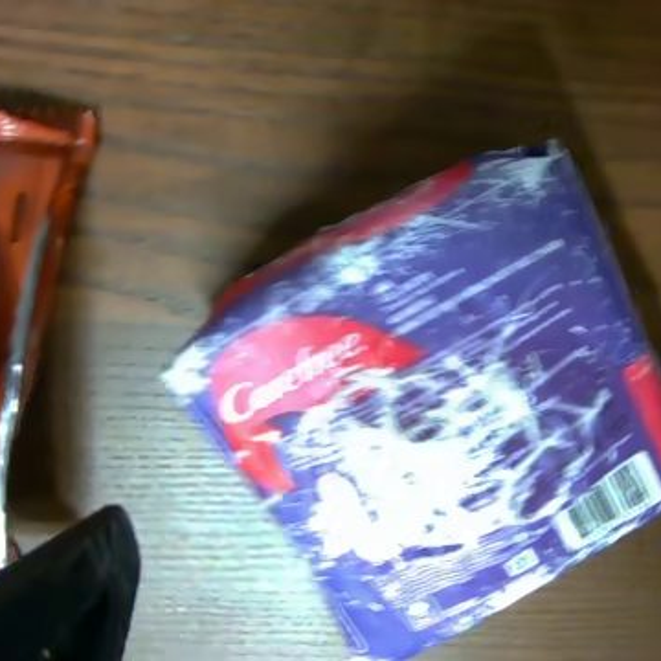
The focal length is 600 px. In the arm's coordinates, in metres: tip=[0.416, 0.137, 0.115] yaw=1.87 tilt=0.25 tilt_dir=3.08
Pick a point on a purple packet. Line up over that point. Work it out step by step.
Purple packet: at (419, 377)
Going straight down, the gripper lands at: (374, 415)
Gap right in the image: about 0.012 m
Gap up in the image: about 0.010 m
Image right, in the arm's axes = (cos(yaw), sin(yaw)) = (cos(1.87), sin(1.87)) = (-0.295, 0.956)
Image up, in the arm's axes = (-sin(yaw), cos(yaw)) = (-0.956, -0.295)
Move = gap right * image right + gap up * image up = 0.012 * (-0.295, 0.956) + 0.010 * (-0.956, -0.295) = (-0.013, 0.009) m
Goal = tip + move = (0.416, 0.137) + (-0.013, 0.009) = (0.403, 0.146) m
Distance to move = sqrt((-0.013)^2 + 0.009^2) = 0.016 m
Lined up to begin with (within 0.02 m)? 0.016 < 0.02, so yes
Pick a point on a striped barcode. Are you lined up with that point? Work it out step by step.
Striped barcode: at (630, 489)
Going straight down, the gripper lands at: (374, 415)
Gap right in the image: about 0.073 m
Gap up in the image: about -0.025 m
Image right, in the arm's axes = (cos(yaw), sin(yaw)) = (cos(1.87), sin(1.87)) = (-0.295, 0.956)
Image up, in the arm's axes = (-sin(yaw), cos(yaw)) = (-0.956, -0.295)
Move = gap right * image right + gap up * image up = 0.073 * (-0.295, 0.956) + (-0.025) * (-0.956, -0.295) = (0.002, 0.077) m
Goal = tip + move = (0.416, 0.137) + (0.002, 0.077) = (0.418, 0.214) m
Distance to move = sqrt(0.002^2 + 0.077^2) = 0.077 m
Lined up (within 0.02 m)? 0.077 >= 0.02, so no
